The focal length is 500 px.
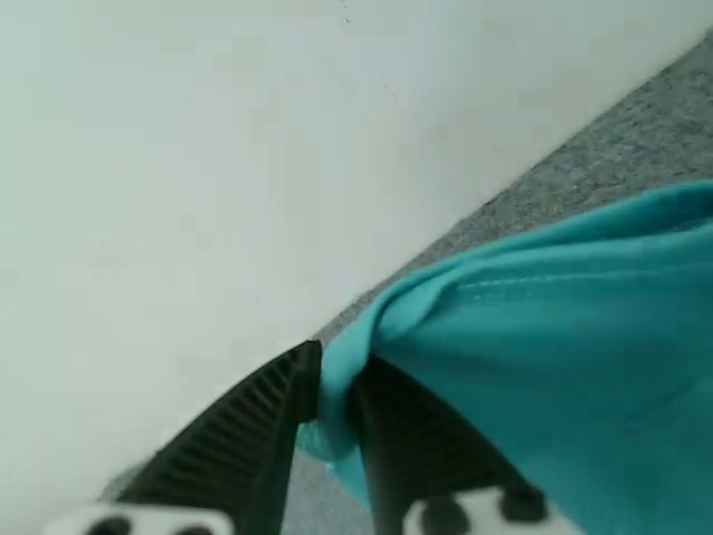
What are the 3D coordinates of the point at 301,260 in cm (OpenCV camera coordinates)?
(-4.4, -0.7, 41.2)

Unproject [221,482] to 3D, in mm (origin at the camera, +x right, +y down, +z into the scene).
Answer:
(-22, 36, 84)

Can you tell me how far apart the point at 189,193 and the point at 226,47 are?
10.1 cm

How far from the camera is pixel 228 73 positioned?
29.9 centimetres

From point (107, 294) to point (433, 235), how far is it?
10.46 inches

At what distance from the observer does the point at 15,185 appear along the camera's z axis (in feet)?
1.021

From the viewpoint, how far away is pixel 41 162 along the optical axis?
30.6cm

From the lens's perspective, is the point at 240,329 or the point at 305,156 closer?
the point at 305,156

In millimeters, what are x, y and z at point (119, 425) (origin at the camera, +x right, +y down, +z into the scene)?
(-229, 153, 493)

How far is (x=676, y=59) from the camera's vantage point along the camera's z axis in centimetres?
36.4

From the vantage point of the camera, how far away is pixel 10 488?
1.705ft

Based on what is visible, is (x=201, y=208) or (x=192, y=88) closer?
(x=192, y=88)

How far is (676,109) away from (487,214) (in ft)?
0.472

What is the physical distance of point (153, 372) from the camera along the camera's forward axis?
454mm

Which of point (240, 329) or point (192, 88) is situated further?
point (240, 329)

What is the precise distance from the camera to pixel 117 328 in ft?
1.336

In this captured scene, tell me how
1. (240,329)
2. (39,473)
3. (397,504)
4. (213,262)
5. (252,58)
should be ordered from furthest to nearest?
(39,473) > (240,329) > (213,262) > (252,58) > (397,504)

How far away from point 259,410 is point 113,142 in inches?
10.35

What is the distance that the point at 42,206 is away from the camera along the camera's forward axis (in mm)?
325

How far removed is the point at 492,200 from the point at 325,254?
143mm

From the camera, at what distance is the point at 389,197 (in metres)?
0.394

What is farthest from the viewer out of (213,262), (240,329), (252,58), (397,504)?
(240,329)
